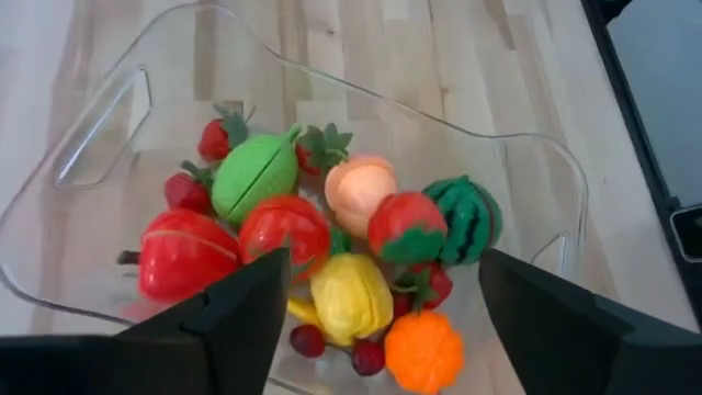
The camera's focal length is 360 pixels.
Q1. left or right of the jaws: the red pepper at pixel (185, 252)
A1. left

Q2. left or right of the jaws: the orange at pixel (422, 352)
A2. right

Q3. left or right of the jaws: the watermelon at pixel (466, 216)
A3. right

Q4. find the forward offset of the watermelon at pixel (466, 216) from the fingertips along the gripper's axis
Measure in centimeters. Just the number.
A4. 11.3

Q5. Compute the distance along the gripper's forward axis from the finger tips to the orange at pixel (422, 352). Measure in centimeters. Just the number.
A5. 7.6

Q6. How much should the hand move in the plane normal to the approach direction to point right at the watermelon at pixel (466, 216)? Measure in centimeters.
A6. 6.1 right, 3.1 down

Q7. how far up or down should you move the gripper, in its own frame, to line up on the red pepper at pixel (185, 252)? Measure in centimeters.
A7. 4.2 down

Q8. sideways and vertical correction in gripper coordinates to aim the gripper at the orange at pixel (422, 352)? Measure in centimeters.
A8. 3.2 right, 10.6 down

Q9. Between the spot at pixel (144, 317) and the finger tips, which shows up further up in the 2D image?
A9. the finger tips

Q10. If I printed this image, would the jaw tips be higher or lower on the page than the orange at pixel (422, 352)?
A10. higher

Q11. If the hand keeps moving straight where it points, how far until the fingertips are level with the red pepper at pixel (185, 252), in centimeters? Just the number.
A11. 8.5

